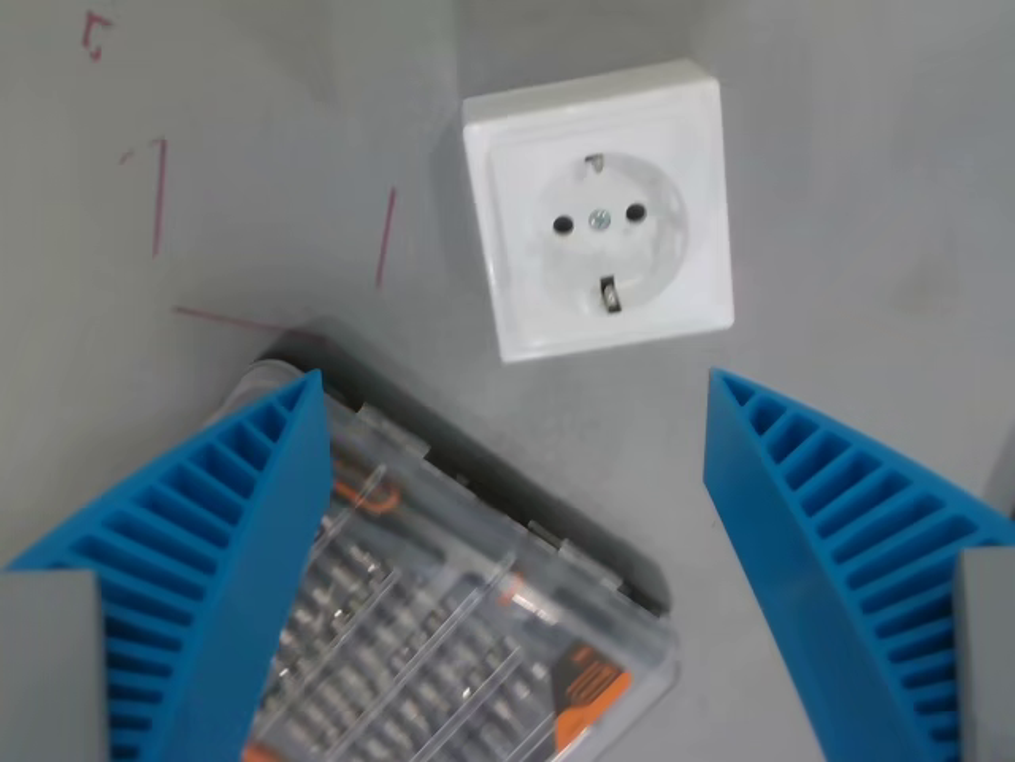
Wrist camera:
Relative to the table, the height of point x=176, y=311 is 0.000 m.
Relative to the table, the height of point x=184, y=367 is 0.000 m.
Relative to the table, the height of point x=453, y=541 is 0.018 m.
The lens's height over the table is 0.281 m.
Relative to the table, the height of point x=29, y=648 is 0.209 m.
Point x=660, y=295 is 0.049 m above the table.
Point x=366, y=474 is 0.018 m above the table.
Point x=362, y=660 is 0.019 m above the table.
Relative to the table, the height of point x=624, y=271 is 0.036 m.
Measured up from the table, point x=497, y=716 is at 0.022 m.
